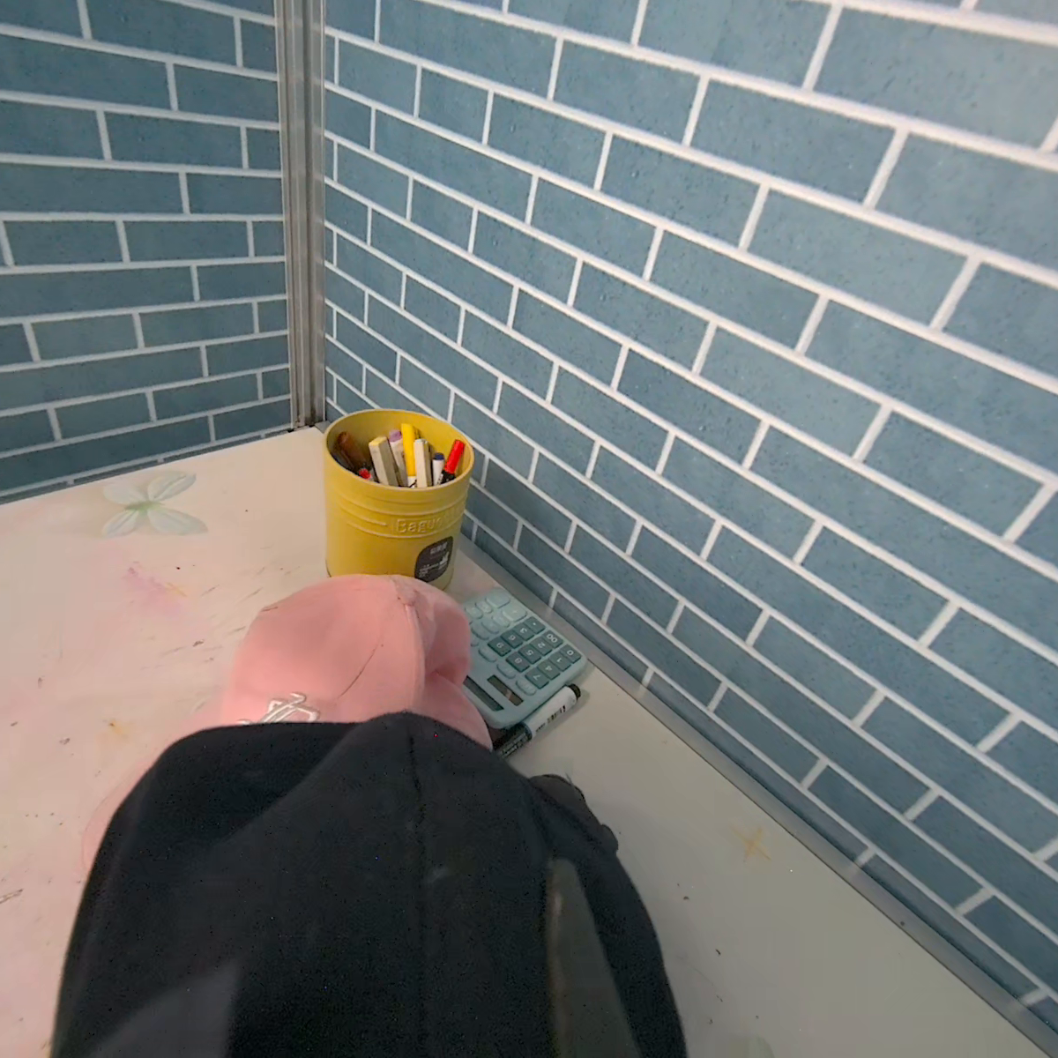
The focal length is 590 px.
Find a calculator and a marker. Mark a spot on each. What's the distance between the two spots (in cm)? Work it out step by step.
Calculator: pixel (526, 659), depth ≈ 52.3 cm
Marker: pixel (561, 703), depth ≈ 50.5 cm
Offset across the image ≈ 4.3 cm
Depth offset = 52.3 - 50.5 = 1.8 cm
Total distance = sqrt(offset across the image^2 + depth offset^2) = sqrt(4.3^2 + 1.8^2) = 4.7 cm
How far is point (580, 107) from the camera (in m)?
0.44
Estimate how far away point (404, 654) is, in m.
0.38
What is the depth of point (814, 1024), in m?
0.38
